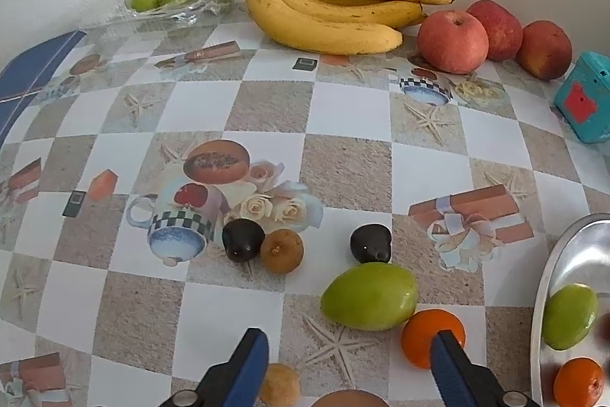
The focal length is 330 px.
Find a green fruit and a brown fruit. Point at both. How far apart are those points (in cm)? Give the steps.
Green fruit: at (374, 296), depth ≈ 16.8 cm
Brown fruit: at (282, 248), depth ≈ 18.5 cm
Gap across the image ≈ 5.6 cm
Depth gap = 18.5 - 16.8 = 1.7 cm
Straight-line distance = √(gap across the image² + depth gap²) = √(5.6² + 1.7²) = 5.9 cm
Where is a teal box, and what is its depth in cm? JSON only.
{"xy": [599, 99], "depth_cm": 23.7}
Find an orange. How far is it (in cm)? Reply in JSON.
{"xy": [421, 328], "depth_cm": 17.0}
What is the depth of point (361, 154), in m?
0.24
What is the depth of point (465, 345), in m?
0.20
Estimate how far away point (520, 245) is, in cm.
22.6
